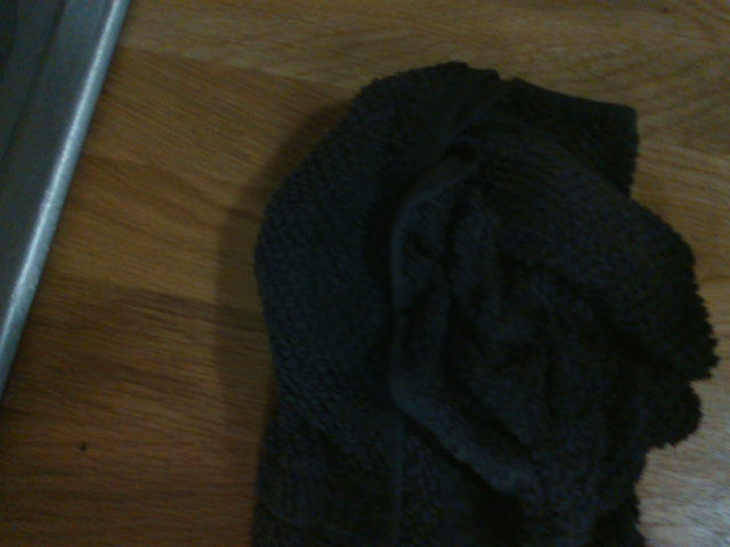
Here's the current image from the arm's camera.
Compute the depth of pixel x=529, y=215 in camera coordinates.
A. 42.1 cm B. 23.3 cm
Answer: B
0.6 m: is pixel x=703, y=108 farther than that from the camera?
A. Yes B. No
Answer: B
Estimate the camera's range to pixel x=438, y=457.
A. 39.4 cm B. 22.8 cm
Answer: B
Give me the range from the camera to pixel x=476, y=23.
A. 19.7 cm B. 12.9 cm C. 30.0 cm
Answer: C
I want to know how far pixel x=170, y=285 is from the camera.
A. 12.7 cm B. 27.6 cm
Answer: B
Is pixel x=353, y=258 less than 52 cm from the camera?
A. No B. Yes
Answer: B
